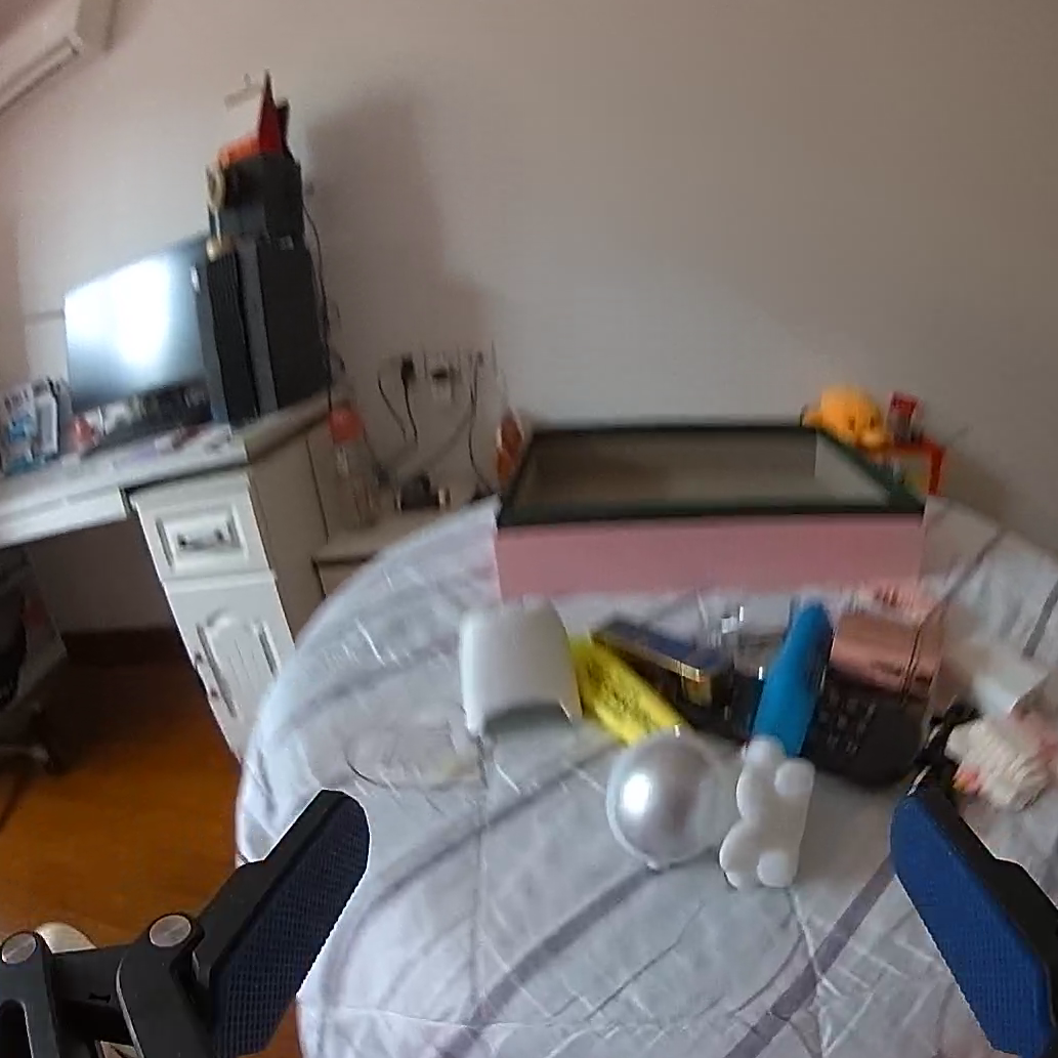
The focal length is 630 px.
**Question:** If you push the blue case at 794,680 toward the centre of the photo, on which side of it are you, right or left?
A: left
B: right
**Answer:** B

**Question:** Turning the camera which way, left or right, would fail to move the blue case at 794,680 toward the centre of the frame?
A: right
B: left
**Answer:** B

**Question:** Hit the monitor sideways toward the nearest side edge of the frame. Which way is that, left or right?
A: right
B: left
**Answer:** B

**Question:** If a loop walks image rows from top to bottom, which of the monitor or the silver ball does it hit last?
A: the silver ball
B: the monitor
**Answer:** A

**Question:** If someone at the camera is told to take the leftmost of the two, which do they pick, the white cup or the monitor?
A: the monitor
B: the white cup
**Answer:** A

